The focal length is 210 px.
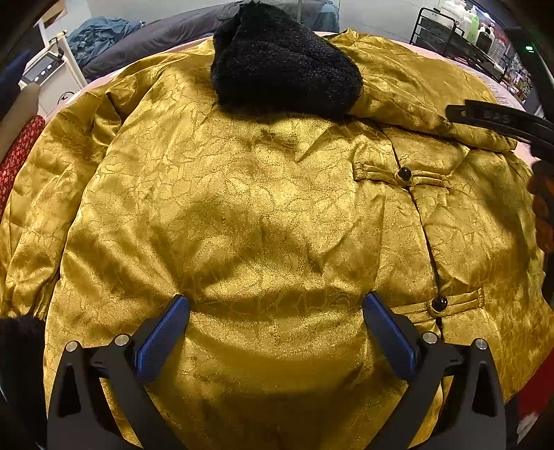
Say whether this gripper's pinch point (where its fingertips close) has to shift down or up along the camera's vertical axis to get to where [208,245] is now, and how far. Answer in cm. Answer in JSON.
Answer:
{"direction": "up", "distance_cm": 2.8}

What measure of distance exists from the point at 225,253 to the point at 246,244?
11 mm

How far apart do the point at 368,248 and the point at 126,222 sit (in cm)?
14.1

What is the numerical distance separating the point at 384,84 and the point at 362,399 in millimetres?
234

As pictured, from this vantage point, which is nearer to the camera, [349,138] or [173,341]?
[173,341]

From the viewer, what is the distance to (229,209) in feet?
0.36

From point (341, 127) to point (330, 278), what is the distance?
0.362 ft

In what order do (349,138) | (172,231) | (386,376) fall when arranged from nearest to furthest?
(386,376), (172,231), (349,138)

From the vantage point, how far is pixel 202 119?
13.3 centimetres

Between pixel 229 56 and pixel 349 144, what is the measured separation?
0.349ft

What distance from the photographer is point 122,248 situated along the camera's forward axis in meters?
0.10

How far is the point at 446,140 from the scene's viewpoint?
143 mm

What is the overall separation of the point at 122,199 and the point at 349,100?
17.6 centimetres

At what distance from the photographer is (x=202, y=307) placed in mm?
96

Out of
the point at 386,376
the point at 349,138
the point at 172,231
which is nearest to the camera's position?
the point at 386,376

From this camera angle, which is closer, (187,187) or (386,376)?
(386,376)

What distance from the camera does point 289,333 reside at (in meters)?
0.09

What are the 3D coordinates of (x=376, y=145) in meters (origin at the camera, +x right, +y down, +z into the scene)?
(0.074, -0.065, 0.136)

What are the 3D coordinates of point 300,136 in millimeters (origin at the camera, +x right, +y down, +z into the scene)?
(16, -64, 130)

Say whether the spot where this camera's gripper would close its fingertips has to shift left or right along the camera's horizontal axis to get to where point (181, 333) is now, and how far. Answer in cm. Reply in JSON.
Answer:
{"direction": "left", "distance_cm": 4.6}

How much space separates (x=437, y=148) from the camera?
13.9cm

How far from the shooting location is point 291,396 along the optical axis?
0.253ft

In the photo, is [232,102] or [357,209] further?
[232,102]

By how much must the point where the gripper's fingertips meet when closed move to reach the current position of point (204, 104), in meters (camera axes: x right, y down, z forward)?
(-0.056, -0.136, 0.007)

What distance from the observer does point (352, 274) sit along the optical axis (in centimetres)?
9.9

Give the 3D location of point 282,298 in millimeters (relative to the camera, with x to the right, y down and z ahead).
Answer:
(3, 30, 96)

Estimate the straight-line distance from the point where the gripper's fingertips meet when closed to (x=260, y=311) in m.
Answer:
0.04
